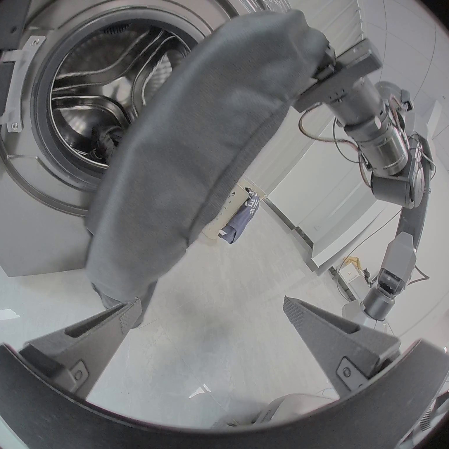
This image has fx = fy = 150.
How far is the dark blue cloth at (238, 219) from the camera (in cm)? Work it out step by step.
True size ~ 26.7 cm
Endpoints: (226, 241), (255, 193)
Size in pixels = sqrt((255 - 226)**2 + (241 - 193)**2) = 56 px
Distance from the camera = focal length * true size / size in pixels = 150 * 26.7 / 56 = 71.5 cm
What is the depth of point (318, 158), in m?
1.897
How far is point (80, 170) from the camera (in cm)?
20.3
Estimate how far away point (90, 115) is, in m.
0.322
